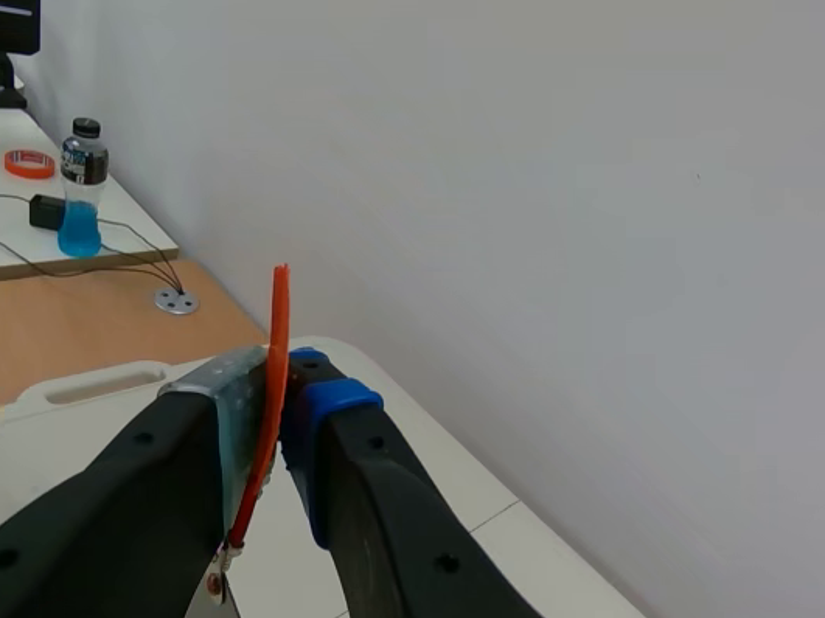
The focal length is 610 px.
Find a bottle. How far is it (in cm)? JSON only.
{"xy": [84, 152], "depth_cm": 91.5}
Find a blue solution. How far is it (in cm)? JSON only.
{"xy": [76, 233], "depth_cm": 100.5}
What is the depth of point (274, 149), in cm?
91.0
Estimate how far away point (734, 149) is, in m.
0.50
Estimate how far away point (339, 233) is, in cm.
85.2
